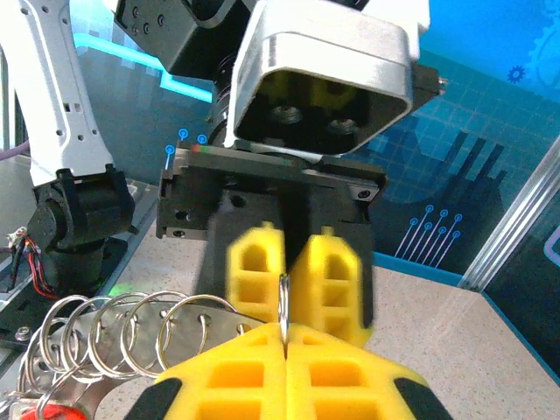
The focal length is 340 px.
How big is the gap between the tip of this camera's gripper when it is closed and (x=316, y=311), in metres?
0.028

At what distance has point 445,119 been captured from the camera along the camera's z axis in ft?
2.165

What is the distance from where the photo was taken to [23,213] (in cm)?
49.7

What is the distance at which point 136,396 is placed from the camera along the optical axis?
322 mm

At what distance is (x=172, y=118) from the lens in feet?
2.105

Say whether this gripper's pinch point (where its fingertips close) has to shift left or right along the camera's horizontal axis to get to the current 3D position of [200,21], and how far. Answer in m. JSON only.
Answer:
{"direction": "left", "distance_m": 0.045}

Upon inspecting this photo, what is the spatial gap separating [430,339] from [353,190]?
0.493 m

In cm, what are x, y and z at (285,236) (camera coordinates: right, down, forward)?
(0.2, 1.0, 14.8)

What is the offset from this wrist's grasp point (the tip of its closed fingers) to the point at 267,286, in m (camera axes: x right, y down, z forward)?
(-0.006, -0.010, 0.024)

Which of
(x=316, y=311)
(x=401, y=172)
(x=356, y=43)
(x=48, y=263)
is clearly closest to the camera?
(x=356, y=43)

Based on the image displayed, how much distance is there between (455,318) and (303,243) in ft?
2.021

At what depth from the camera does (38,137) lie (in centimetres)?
33.2

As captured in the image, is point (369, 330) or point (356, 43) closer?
point (356, 43)

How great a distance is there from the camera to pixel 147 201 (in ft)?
2.089

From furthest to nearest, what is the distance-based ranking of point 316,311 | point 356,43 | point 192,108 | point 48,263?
point 192,108, point 48,263, point 316,311, point 356,43

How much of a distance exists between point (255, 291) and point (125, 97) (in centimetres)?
62.4

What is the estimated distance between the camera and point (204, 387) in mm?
62

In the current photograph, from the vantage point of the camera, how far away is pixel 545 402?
50.5cm

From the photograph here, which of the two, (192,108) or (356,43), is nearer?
(356,43)

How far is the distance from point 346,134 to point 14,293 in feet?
1.387

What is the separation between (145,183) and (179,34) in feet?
1.805

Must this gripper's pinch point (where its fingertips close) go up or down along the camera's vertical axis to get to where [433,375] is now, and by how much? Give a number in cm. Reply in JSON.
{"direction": "down", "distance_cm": 19.4}

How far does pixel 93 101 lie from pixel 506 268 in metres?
0.921

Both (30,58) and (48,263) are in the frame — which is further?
(48,263)

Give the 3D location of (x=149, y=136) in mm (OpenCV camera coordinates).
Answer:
(-254, -147, 656)

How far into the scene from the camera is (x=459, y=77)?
24.68 inches

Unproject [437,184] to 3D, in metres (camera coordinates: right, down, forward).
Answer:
(0.330, -0.062, 0.718)
